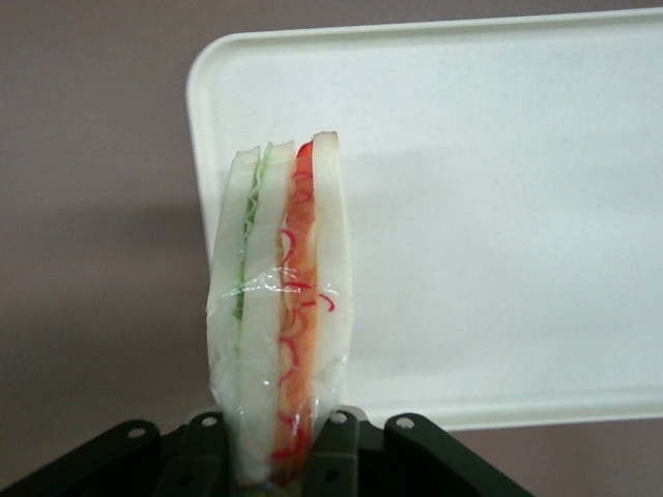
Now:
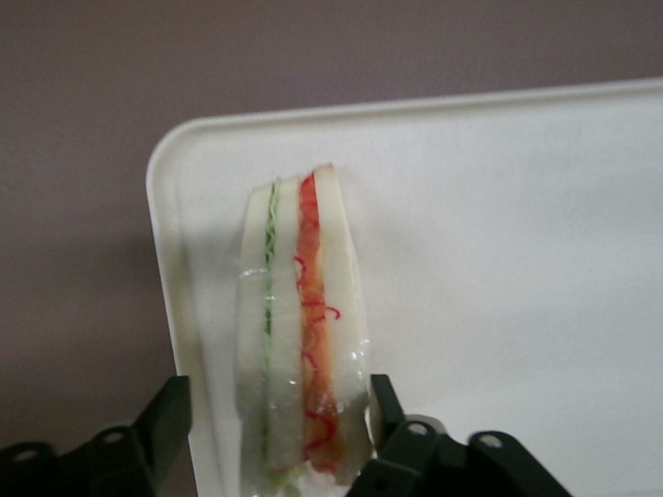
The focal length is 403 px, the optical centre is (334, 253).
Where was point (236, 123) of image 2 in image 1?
[268, 39]
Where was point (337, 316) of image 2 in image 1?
moved
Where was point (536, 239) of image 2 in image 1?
[534, 158]
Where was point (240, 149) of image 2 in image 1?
[271, 64]
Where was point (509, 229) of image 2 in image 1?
[510, 148]
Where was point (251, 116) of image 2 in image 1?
[282, 32]
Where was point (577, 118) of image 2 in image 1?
[581, 44]
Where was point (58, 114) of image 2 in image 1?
[105, 24]
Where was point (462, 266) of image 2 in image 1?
[466, 180]
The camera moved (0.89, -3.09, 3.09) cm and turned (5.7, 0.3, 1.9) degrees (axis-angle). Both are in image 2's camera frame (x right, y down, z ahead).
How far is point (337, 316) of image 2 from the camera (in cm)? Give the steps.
In image 1: it moved, so can't triangulate
Depth ≈ 16.0 cm
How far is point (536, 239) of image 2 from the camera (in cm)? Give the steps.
In image 1: (534, 158)
Lens distortion: small
With the camera's turn undone = (534, 158) rotated by (-5.7, -0.3, -1.9) degrees = (525, 193)
Disparity in y = 193 - 239 = -46 px
Pixels from centre = 193 - 253 = -60 px
Depth = (focal length · move down - pixels from centre · move ahead) / disparity = (403 · (-3.09) - (-60) · 3.09) / (-46) = (-1245.27 - (-185.4)) / (-46) = -1059.87 / (-46) = 23.0 cm
